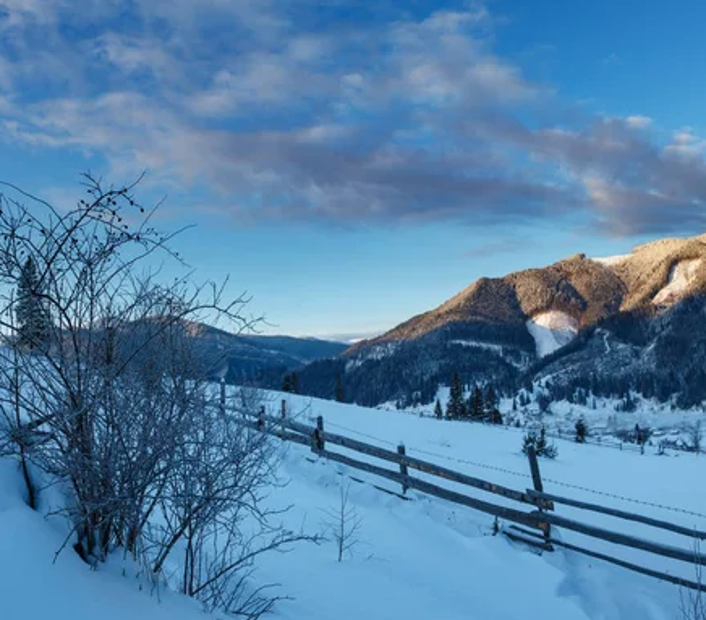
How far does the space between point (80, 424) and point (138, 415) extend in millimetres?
372

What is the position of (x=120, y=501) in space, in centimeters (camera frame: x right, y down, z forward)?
(-160, 132, 381)

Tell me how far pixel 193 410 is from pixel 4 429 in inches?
48.2

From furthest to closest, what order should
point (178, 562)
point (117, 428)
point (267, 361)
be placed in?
1. point (267, 361)
2. point (178, 562)
3. point (117, 428)

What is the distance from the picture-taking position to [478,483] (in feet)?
29.8

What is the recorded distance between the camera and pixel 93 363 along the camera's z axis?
12.8 feet

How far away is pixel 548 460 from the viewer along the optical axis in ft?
68.8

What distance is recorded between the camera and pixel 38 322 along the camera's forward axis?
385 centimetres

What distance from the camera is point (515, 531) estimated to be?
345 inches

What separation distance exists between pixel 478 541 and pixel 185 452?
5684mm

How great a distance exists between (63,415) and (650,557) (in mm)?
9912

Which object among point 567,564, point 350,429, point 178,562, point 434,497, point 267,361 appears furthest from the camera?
point 350,429

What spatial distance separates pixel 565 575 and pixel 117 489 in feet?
20.2

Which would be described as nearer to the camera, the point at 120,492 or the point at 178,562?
the point at 120,492

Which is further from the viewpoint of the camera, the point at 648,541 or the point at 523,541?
the point at 523,541

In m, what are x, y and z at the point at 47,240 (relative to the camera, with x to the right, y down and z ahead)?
(-1.99, -0.46, 3.67)

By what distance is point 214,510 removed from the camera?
4212 mm

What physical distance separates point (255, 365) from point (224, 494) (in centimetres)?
217

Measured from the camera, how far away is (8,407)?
4.91 metres

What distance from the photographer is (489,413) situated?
181ft

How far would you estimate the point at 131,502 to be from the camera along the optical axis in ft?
13.0

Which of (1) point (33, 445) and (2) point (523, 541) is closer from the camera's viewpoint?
(1) point (33, 445)

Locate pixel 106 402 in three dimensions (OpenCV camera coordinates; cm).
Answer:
(-171, 64, 385)
